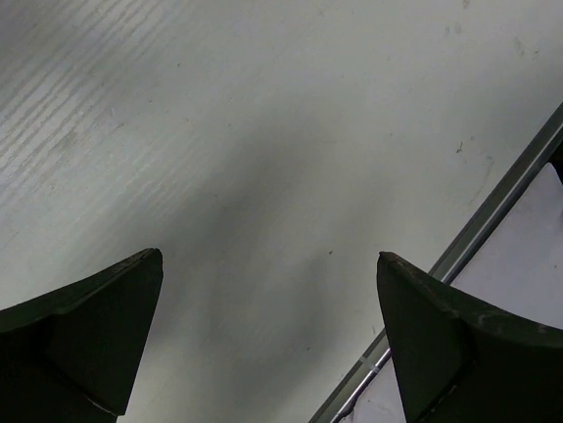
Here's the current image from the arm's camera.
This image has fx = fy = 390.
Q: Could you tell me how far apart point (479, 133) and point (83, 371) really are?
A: approximately 25.5 centimeters
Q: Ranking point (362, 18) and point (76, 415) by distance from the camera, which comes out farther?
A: point (362, 18)
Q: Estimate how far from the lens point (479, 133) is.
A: approximately 25.1 centimeters
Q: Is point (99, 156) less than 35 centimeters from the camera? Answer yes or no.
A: yes
